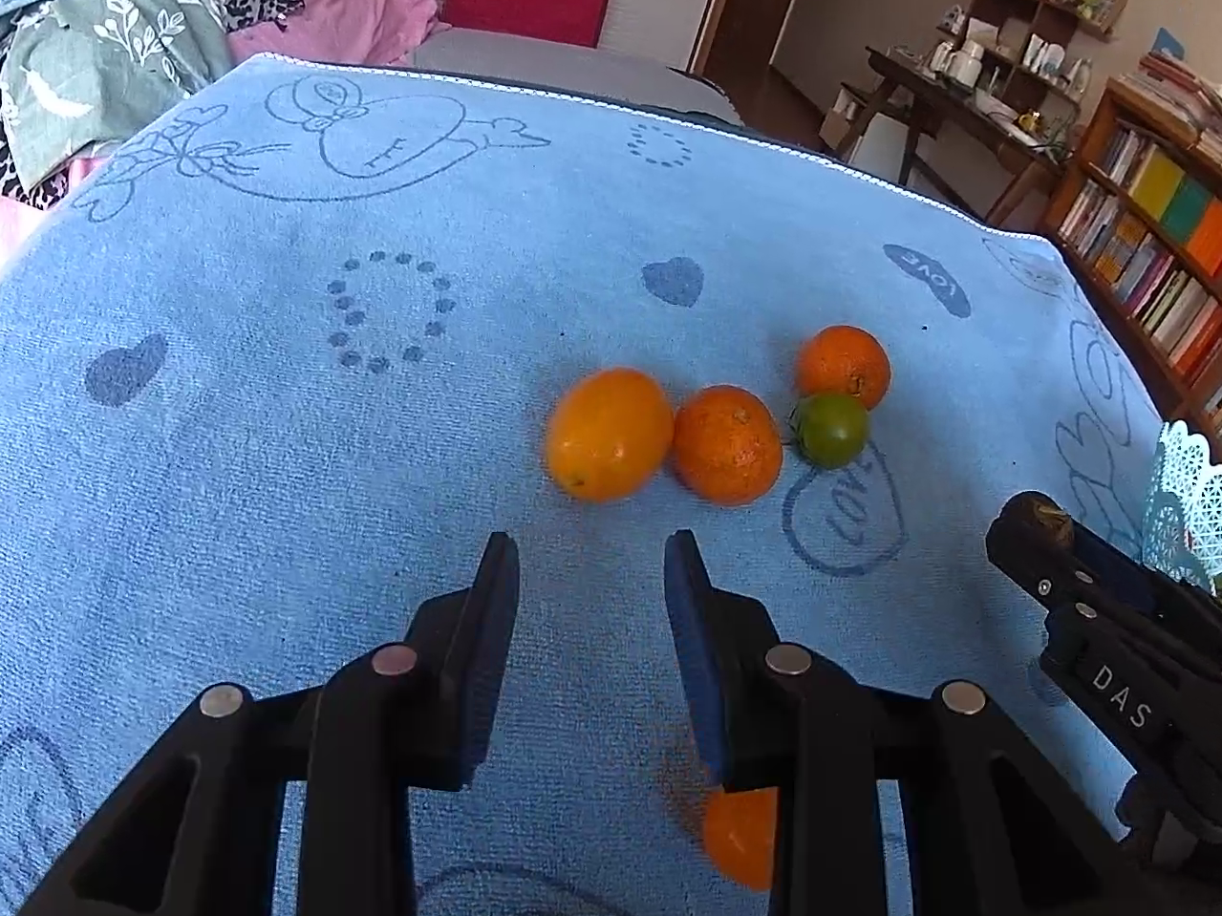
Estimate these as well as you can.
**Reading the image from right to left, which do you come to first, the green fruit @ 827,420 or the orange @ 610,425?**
the green fruit

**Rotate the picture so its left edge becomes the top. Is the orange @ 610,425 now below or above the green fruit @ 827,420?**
above

